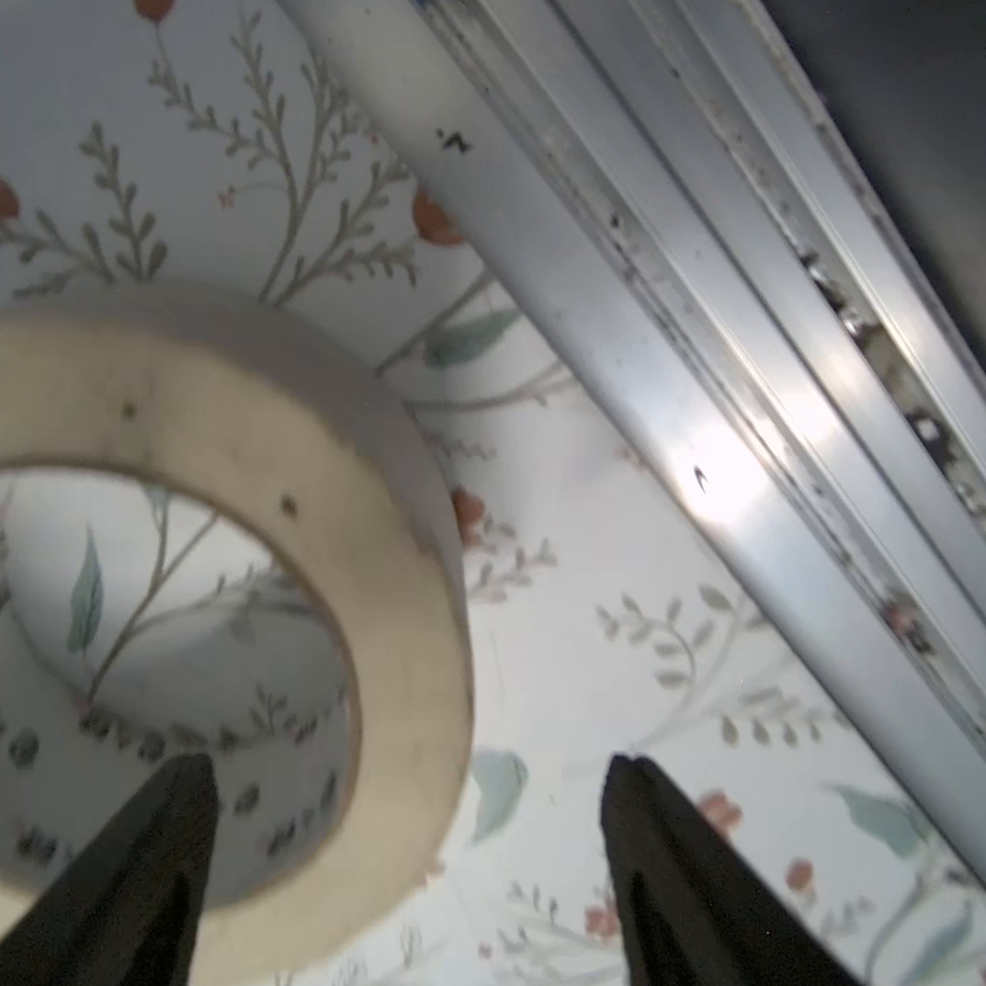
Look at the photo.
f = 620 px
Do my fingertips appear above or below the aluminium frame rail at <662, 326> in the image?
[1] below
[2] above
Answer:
1
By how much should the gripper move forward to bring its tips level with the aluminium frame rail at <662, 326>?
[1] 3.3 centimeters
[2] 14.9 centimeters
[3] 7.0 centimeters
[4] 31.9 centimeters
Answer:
3
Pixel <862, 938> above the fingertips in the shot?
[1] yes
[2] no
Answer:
2
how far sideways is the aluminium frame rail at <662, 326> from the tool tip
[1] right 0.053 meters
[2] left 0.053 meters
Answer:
1
